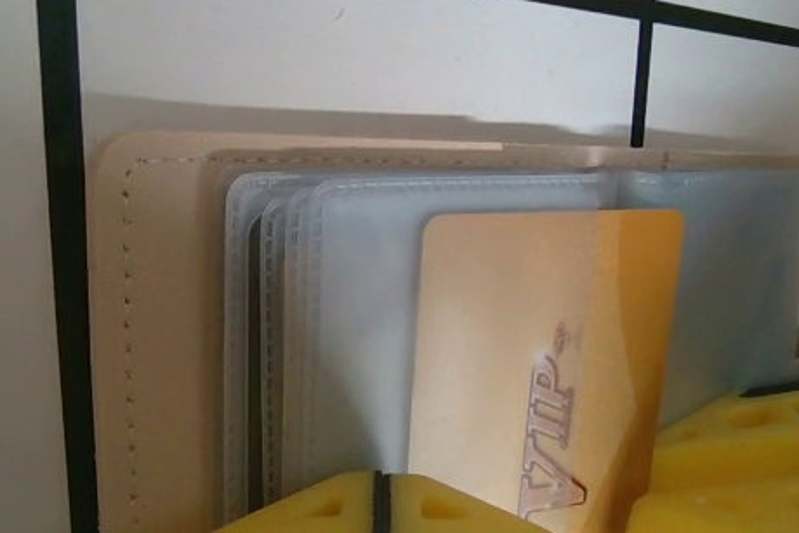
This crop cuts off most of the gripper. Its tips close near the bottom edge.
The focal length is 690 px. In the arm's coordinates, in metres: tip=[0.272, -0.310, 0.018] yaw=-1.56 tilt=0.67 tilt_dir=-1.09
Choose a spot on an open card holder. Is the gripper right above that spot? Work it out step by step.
Open card holder: pixel (169, 361)
Going straight down, the gripper lands at: (339, 477)
Offset right in the image ≈ -0.025 m
Offset up in the image ≈ 0.023 m
Image right, in the arm's axes = (cos(yaw), sin(yaw)) = (cos(-1.56), sin(-1.56)) = (0.011, -1.000)
Image up, in the arm's axes = (-sin(yaw), cos(yaw)) = (1.000, 0.011)
Move = offset right × image right + offset up × image up = -0.025 × (0.011, -1.000) + 0.023 × (1.000, 0.011) = (0.023, 0.025) m
New position = tip + move = (0.272, -0.310) + (0.023, 0.025) = (0.295, -0.285) m
Length of the move = √(0.023² + 0.025²) = 0.034 m
Lined up (within 0.02 m)? 0.034 ≥ 0.02, so no
